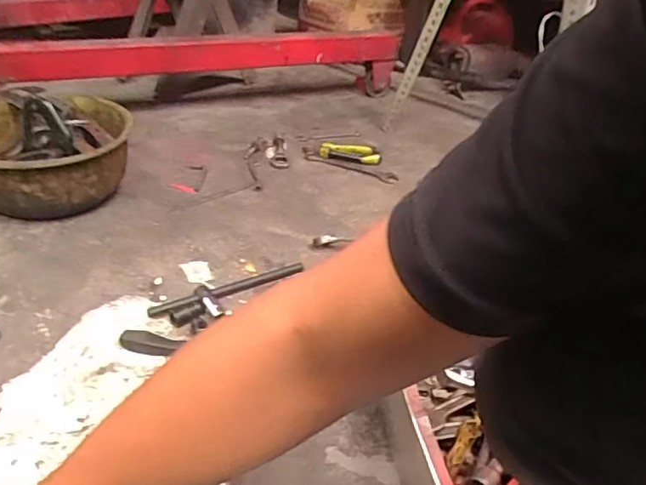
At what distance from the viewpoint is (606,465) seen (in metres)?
0.256

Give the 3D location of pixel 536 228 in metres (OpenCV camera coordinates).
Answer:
(0.076, -0.005, 0.198)

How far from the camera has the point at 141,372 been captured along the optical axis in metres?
0.652

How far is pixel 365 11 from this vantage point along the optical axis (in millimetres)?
1844

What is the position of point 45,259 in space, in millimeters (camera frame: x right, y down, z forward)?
(-424, 27, 811)

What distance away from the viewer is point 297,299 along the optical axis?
0.266 meters

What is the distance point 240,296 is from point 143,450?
49.1 cm

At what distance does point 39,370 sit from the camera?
0.633m

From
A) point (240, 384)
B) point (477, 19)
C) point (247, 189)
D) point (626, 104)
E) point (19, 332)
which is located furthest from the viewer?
point (477, 19)

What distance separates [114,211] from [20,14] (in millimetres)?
977

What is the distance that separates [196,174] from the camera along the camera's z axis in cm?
107.2

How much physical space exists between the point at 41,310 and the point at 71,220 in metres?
0.224

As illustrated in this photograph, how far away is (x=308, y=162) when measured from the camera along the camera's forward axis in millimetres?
1176

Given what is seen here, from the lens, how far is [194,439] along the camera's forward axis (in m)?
0.284

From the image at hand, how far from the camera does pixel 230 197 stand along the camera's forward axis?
101.8cm

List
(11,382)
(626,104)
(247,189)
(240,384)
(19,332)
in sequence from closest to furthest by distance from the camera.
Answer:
(626,104) < (240,384) < (11,382) < (19,332) < (247,189)

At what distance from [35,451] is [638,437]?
0.545 metres

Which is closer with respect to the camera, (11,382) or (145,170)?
(11,382)

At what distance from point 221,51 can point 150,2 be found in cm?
52.7

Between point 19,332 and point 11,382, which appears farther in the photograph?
point 19,332

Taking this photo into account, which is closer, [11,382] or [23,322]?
[11,382]

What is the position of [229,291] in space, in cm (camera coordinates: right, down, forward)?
(-13.4, 7.0, 77.4)

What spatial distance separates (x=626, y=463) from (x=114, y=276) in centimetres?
70.3
